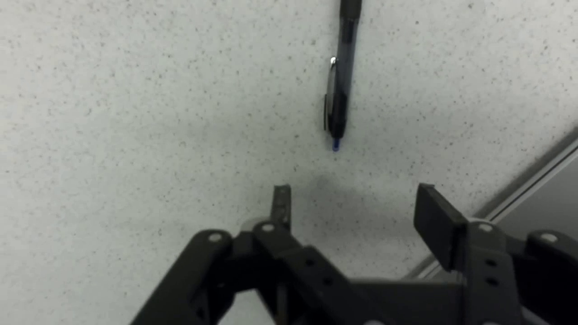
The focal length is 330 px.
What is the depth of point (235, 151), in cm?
22.9
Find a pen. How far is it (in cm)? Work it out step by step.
Pixel: (345, 72)
Opposite edges: (328, 73), (352, 76)
Size in pixels = sqrt((352 - 328)^2 + (76 - 73)^2) = 24 px
Actual size: about 1.4 cm
Depth = focal length * actual size / size in pixels = 330 * 1.4 / 24 = 19.2 cm
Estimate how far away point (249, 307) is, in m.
0.29
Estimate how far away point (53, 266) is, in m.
0.28
